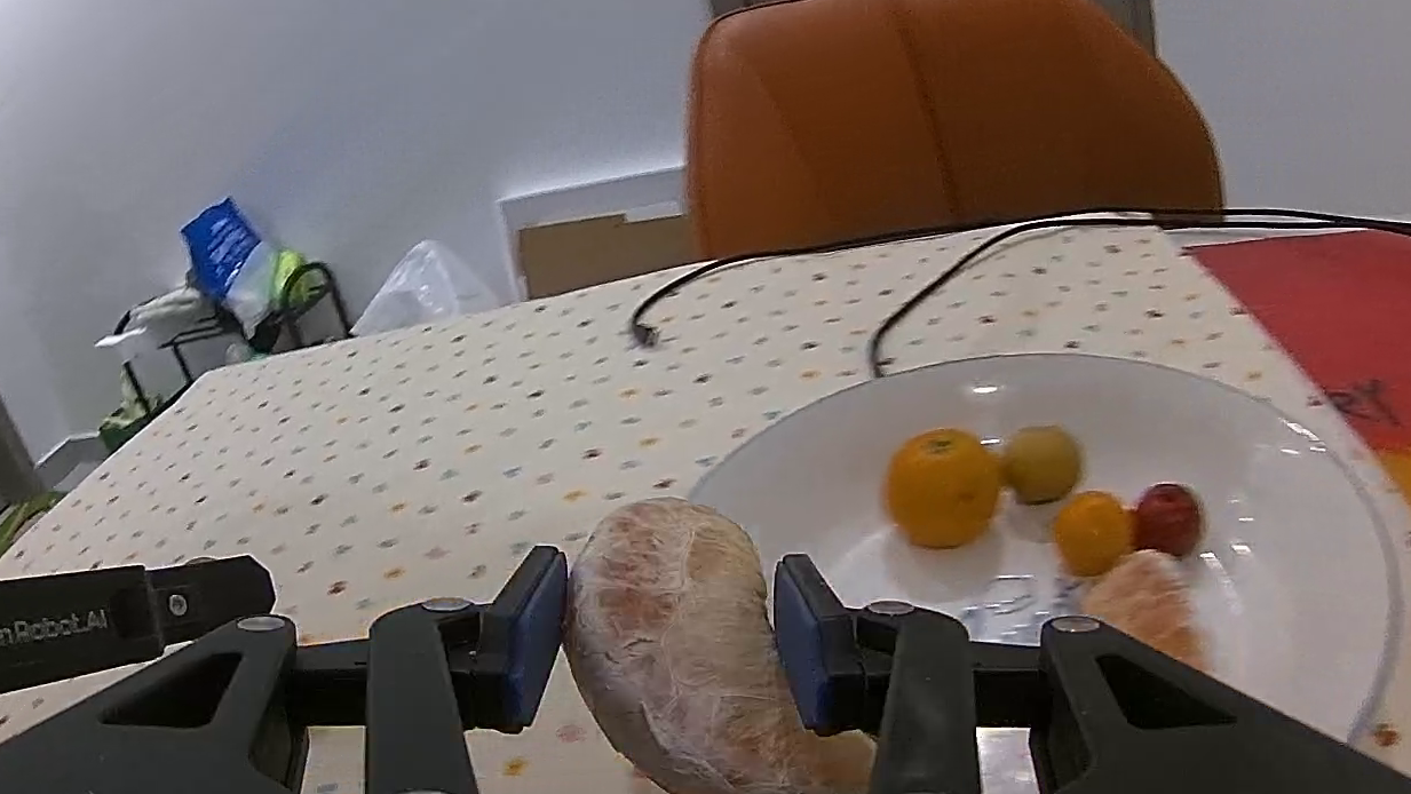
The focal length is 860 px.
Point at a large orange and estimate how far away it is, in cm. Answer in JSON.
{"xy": [940, 477], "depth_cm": 25.4}
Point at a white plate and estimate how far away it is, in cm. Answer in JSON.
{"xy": [1295, 596], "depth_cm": 18.5}
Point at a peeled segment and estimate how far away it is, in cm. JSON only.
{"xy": [666, 633], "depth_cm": 11.8}
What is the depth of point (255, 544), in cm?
37.0
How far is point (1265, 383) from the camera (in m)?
0.297
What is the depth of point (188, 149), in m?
1.841
